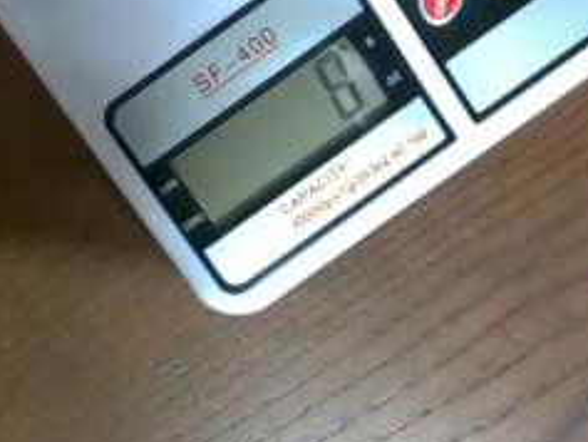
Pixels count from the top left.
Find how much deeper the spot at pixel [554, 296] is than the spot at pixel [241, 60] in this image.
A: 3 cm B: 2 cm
A
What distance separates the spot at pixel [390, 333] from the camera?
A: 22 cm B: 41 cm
A
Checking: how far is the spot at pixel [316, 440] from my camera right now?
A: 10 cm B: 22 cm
B
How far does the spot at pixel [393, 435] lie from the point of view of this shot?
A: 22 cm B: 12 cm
A
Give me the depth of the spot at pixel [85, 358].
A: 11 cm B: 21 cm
B
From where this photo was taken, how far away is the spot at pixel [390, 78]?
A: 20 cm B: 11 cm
A
